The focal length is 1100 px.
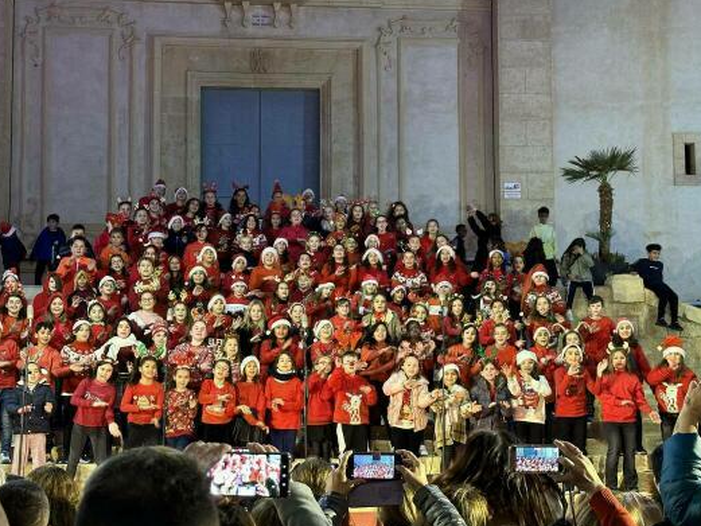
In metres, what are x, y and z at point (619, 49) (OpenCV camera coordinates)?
(5.37, -4.27, 21.99)

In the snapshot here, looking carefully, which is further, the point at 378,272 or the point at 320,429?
the point at 378,272

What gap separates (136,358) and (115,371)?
30cm

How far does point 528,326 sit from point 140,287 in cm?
520

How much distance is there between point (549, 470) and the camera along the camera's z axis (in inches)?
183

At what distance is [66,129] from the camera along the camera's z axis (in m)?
20.8

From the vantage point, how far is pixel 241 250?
1661 cm

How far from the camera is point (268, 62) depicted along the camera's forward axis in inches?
852

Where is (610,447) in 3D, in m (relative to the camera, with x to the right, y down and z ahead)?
(2.84, 2.01, 12.08)

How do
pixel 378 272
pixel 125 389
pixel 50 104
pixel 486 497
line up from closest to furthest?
1. pixel 486 497
2. pixel 125 389
3. pixel 378 272
4. pixel 50 104

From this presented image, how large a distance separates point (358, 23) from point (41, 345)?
11.4 metres

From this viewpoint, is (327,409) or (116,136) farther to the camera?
(116,136)

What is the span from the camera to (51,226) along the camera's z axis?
62.1ft

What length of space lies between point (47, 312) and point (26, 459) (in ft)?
8.51

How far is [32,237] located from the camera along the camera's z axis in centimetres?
2032

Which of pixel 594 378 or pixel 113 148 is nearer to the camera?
pixel 594 378

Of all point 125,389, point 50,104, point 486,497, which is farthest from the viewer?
point 50,104

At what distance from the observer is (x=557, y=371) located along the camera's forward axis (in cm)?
1257

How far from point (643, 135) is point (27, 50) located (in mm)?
12076

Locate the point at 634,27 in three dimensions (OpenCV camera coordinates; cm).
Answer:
(566, -470, 2200)

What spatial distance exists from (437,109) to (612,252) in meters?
4.40

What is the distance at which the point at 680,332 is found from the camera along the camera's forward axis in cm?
1690

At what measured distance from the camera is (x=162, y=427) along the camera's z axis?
11.9 metres
